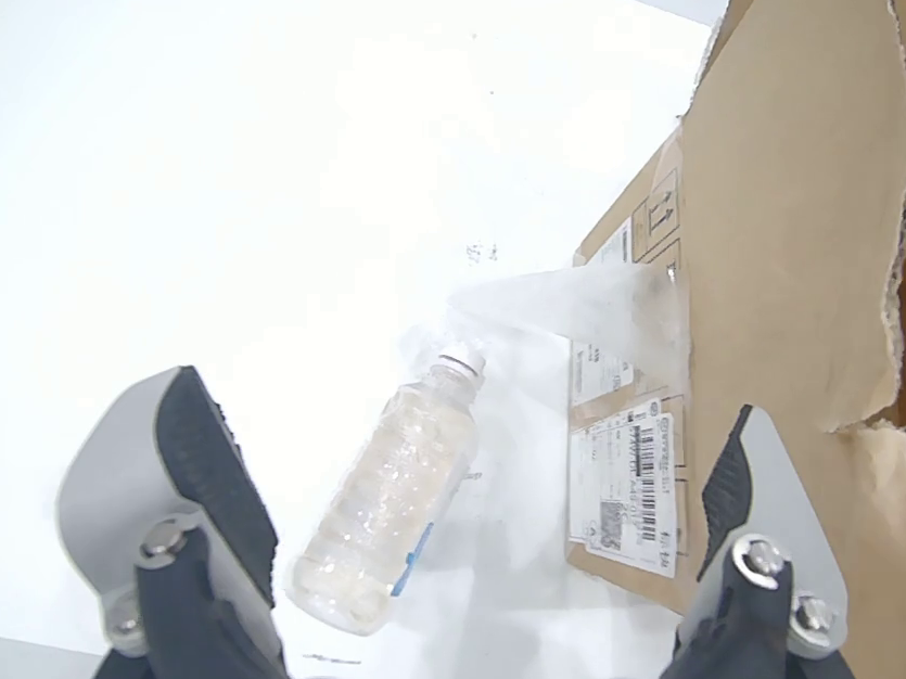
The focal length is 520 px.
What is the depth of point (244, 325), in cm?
35.0
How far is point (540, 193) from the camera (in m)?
0.409
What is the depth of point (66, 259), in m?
0.335
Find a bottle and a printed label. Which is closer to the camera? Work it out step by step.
Bottle: at (409, 470), depth ≈ 32.0 cm
Printed label: at (621, 498), depth ≈ 28.2 cm
Comparison: 28.2 < 32.0
Answer: printed label
